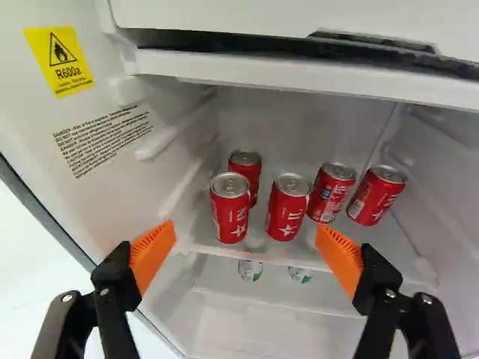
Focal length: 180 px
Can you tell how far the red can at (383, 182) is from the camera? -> About 27.3 centimetres
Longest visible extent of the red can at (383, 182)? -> About 10.7 centimetres
